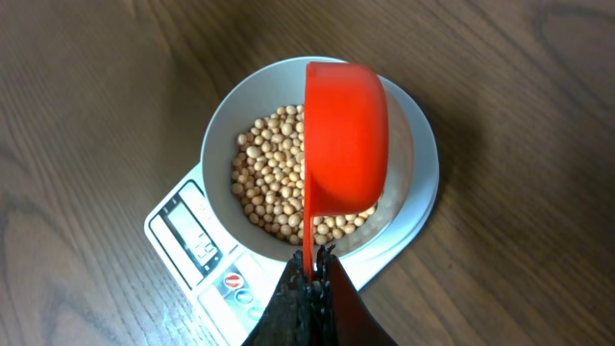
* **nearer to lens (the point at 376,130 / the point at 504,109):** the point at 376,130
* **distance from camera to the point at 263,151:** 21.0 centimeters
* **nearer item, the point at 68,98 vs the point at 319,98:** the point at 319,98
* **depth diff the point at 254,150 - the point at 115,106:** -10.3 centimeters
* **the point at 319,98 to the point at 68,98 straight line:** 33.8 centimeters
